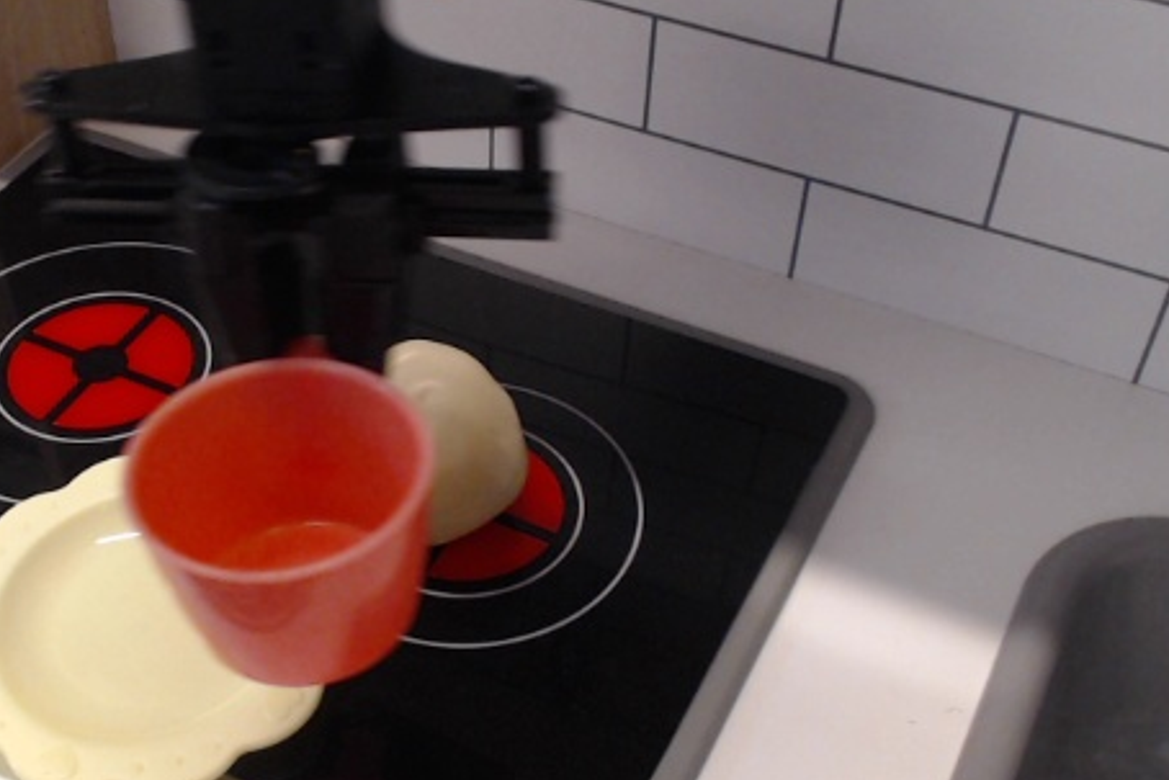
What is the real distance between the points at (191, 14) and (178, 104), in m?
0.02
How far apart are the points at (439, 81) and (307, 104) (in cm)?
2.8
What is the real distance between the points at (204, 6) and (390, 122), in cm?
3.9
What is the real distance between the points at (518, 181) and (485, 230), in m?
0.01
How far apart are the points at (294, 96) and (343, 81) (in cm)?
1.0
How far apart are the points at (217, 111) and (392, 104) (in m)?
0.03
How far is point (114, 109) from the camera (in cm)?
29.8
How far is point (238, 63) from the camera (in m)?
0.28
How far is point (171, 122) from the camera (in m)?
0.30
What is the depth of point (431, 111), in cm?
29.2
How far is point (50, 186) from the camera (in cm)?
31.5
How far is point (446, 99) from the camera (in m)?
0.29
